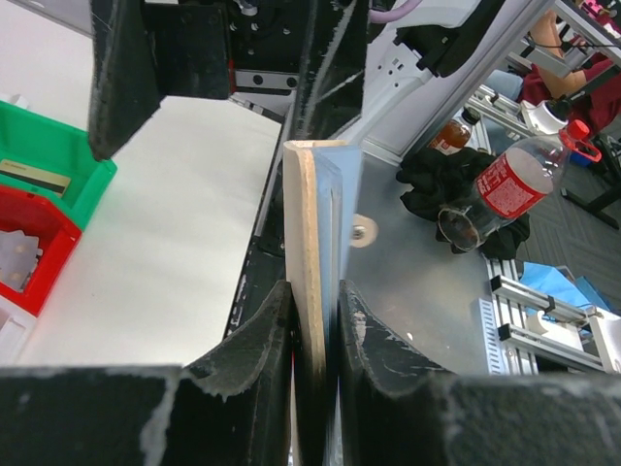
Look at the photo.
Which is further off, pixel (x=521, y=350) or pixel (x=232, y=215)? Answer: Pixel (x=521, y=350) is deeper.
Depth reading at pixel (x=201, y=194)? Report lengths in centimeters. No need to be exact. Answer: About 69 cm.
Of pixel (x=550, y=366) and pixel (x=23, y=256), which sits deeper in the scene? Answer: Pixel (x=550, y=366) is more distant.
Depth estimate for pixel (x=400, y=126), please. Report lengths in centimeters. No need to be exact. Answer: Roughly 93 cm from the viewpoint.
